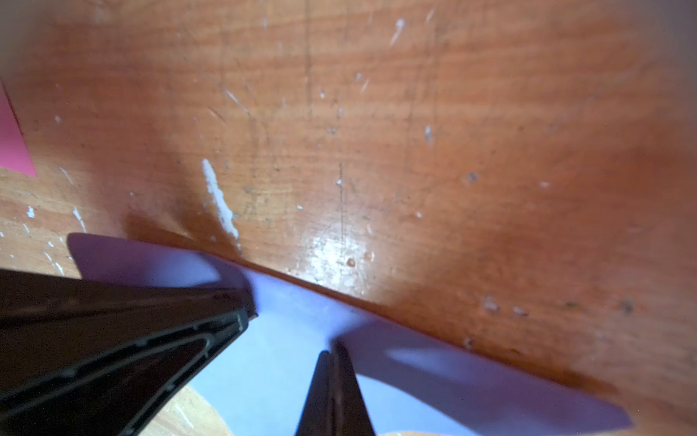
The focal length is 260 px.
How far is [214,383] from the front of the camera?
0.448ft

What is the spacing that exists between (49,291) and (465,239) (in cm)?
12.1

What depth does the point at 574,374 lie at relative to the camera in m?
0.072

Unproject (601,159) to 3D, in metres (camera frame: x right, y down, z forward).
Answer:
(0.051, -0.011, 0.056)

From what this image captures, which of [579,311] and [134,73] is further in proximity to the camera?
[134,73]

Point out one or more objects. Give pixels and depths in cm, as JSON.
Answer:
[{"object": "paper", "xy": [284, 351], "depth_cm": 10.6}]

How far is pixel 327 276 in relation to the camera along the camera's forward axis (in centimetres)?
8.8

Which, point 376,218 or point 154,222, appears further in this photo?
point 154,222

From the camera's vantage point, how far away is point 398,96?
63 mm

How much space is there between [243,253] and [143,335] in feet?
0.123

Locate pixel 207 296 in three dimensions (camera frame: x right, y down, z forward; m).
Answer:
(-0.052, 0.027, 0.092)

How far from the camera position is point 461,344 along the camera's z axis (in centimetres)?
8.0

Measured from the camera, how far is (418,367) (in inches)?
3.35

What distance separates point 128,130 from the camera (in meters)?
0.097

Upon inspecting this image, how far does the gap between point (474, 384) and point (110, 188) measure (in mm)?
162

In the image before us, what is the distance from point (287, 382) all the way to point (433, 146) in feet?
0.353

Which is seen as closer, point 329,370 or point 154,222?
point 329,370

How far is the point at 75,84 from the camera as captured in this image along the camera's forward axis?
0.324 feet
